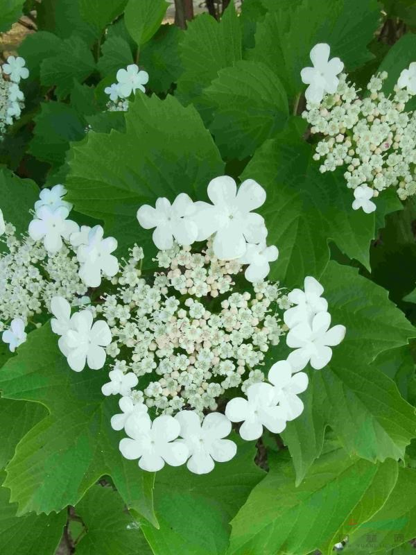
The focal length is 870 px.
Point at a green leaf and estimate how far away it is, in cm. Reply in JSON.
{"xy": [141, 168], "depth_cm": 31.2}
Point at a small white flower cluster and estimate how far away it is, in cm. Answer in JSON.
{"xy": [125, 87], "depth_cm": 40.2}
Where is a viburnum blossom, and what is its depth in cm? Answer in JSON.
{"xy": [206, 440], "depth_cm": 29.4}
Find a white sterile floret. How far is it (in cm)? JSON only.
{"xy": [231, 216], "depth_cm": 28.5}
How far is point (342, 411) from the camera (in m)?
0.320
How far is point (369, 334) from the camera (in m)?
0.321
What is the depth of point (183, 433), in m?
0.291
